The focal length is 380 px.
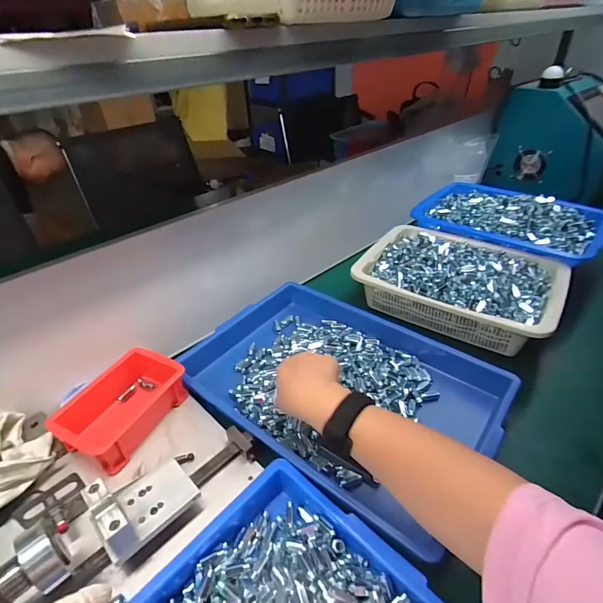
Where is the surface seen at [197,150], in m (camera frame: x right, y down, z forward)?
(-0.653, -0.951, 2.395)

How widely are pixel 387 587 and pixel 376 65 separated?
2.159 m

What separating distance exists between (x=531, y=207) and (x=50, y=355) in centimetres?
94.2

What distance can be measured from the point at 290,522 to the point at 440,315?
0.397 meters

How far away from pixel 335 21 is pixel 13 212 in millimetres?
1100

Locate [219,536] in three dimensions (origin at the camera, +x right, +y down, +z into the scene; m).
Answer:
(-0.086, 0.246, 0.399)

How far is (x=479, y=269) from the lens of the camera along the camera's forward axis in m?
0.671

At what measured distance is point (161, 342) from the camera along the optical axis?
713 mm

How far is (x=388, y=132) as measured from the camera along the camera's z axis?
1591 mm

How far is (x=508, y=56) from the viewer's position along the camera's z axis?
1509 mm

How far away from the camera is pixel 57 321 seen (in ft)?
2.047

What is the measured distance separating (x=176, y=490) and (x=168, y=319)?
36.9 cm

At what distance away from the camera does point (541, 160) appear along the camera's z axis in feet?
3.552

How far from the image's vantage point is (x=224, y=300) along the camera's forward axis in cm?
73.7

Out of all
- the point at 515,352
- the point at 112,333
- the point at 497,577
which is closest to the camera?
the point at 497,577

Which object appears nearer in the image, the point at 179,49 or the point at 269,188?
the point at 179,49

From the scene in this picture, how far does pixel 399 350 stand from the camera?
0.657 m

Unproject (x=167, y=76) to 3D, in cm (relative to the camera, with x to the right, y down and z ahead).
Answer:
(-13.5, -22.6, 38.1)

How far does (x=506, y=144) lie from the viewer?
115.0 centimetres

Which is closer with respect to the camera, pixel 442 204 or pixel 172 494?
pixel 172 494

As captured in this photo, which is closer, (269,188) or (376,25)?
(376,25)

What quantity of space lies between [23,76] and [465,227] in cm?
74.7

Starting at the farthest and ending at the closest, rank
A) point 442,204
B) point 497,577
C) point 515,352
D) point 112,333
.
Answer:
point 442,204 → point 112,333 → point 515,352 → point 497,577
